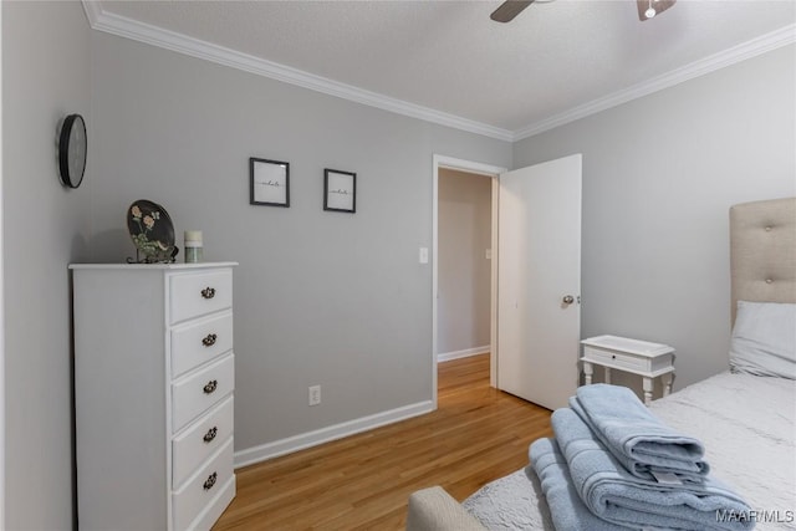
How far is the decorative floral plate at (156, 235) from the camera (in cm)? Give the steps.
Opposite edges: (149, 200), (149, 263)
True span ≈ 28.1 cm
Span in the image = 263 - 200 = 63 px
Focal length ≈ 370 px
Depth = focal length × true span / span in the image = 370 × 28.1 / 63 = 165.0 cm
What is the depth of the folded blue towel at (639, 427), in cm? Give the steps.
Opposite edges: (577, 389), (700, 482)
True span ≈ 31.4 cm
Span in the image = √((700 - 577)² + (482 - 389)²) = 154 px
Depth = focal length × true span / span in the image = 370 × 31.4 / 154 = 75.4 cm
